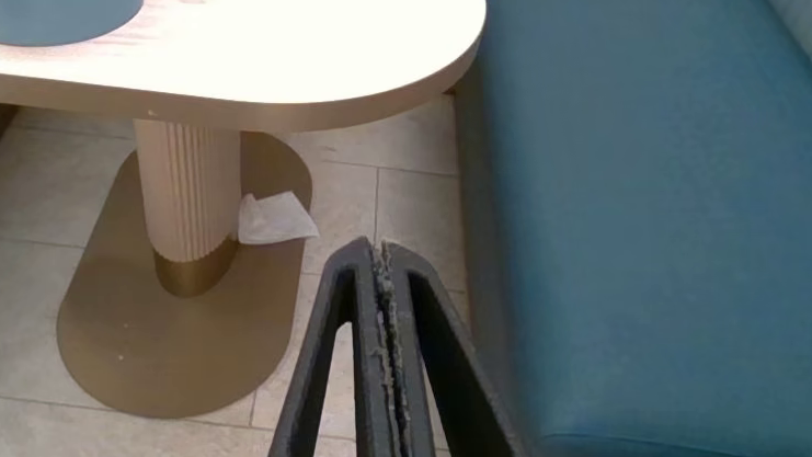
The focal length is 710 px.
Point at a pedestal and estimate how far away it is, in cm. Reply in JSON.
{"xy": [187, 207], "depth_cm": 104.5}
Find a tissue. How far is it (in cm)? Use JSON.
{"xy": [273, 220], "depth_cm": 129.5}
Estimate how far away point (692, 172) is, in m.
0.827
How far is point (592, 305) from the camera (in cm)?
69.0
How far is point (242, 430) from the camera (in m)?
1.040
